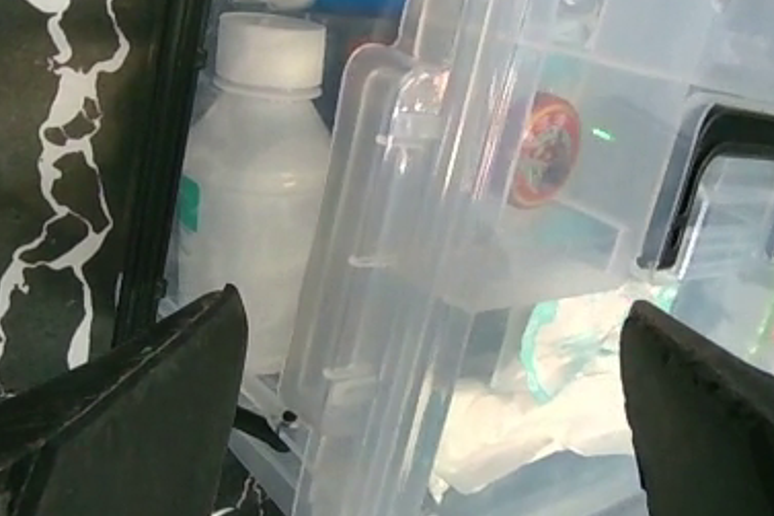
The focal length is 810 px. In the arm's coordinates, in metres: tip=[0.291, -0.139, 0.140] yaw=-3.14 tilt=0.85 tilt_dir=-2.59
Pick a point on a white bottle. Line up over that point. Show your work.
White bottle: at (257, 149)
Where the gripper would land: (427, 307)
Gap right in the picture ≈ 0.015 m (as if seen from straight overhead; perspective puts the point's pixel left of the landing spot)
Gap up in the picture ≈ 0.003 m
Picture right, in the arm's axes = (cos(yaw), sin(yaw)) = (cos(-3.14), sin(-3.14)) = (-1.000, -0.002)
Picture up, in the arm's axes = (-sin(yaw), cos(yaw)) = (0.002, -1.000)
Move = gap right · picture right + gap up · picture up = 0.015 · (-1.000, -0.002) + 0.003 · (0.002, -1.000) = (-0.015, -0.003) m
Target = tip + move = (0.291, -0.139) + (-0.015, -0.003) = (0.276, -0.142) m
Length of the move = √((-0.015)² + (-0.003)²) = 0.015 m
Lined up already (within 0.02 m)? 0.015 < 0.02, so yes
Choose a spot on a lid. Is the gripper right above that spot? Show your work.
Lid: at (645, 85)
Where the gripper would land: (427, 307)
Gap right in the picture ≈ 0.053 m
Gap up in the picture ≈ 0.033 m
Picture right, in the arm's axes = (cos(yaw), sin(yaw)) = (cos(-3.14), sin(-3.14)) = (-1.000, -0.002)
Picture up, in the arm's axes = (-sin(yaw), cos(yaw)) = (0.002, -1.000)
Move = gap right · picture right + gap up · picture up = 0.053 · (-1.000, -0.002) + 0.033 · (0.002, -1.000) = (-0.053, -0.033) m
Target = tip + move = (0.291, -0.139) + (-0.053, -0.033) = (0.238, -0.172) m
Length of the move = √((-0.053)² + (-0.033)²) = 0.062 m
Lined up (within 0.02 m)? 0.062 ≥ 0.02, so no
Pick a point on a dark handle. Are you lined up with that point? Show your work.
Dark handle: at (731, 132)
Where the gripper would land: (427, 307)
Gap right in the picture ≈ 0.090 m
Gap up in the picture ≈ 0.014 m
Picture right, in the arm's axes = (cos(yaw), sin(yaw)) = (cos(-3.14), sin(-3.14)) = (-1.000, -0.002)
Picture up, in the arm's axes = (-sin(yaw), cos(yaw)) = (0.002, -1.000)
Move = gap right · picture right + gap up · picture up = 0.090 · (-1.000, -0.002) + 0.014 · (0.002, -1.000) = (-0.090, -0.014) m
Target = tip + move = (0.291, -0.139) + (-0.090, -0.014) = (0.201, -0.153) m
Length of the move = √((-0.090)² + (-0.014)²) = 0.091 m
Lined up (within 0.02 m)? 0.091 ≥ 0.02, so no
